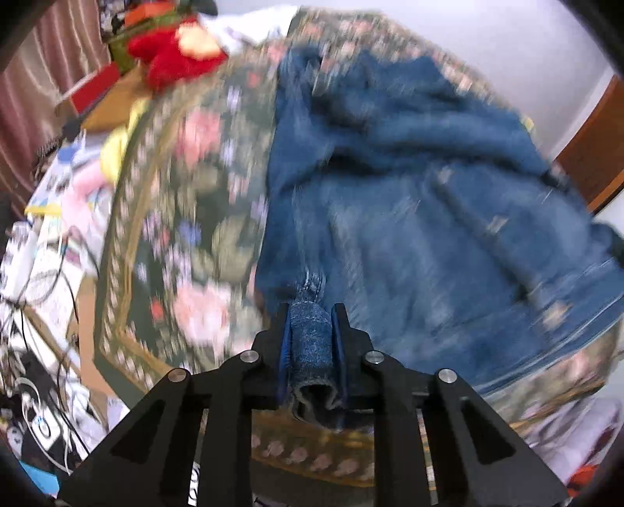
| greater camera distance (the surface at (354, 267), the surface at (396, 196)) | The surface at (396, 196) |
| 3D dist the surface at (354, 267) to the surface at (204, 68) | 46.4 cm |
| depth of the surface at (204, 68) | 32.6 cm |
| the surface at (157, 214) camera depth | 18.9 cm |
| sensor-to-surface at (231, 113) distance | 20.0 cm |
| the surface at (241, 264) distance to camera | 18.9 cm |
| camera-to-surface at (275, 125) distance | 21.5 cm |
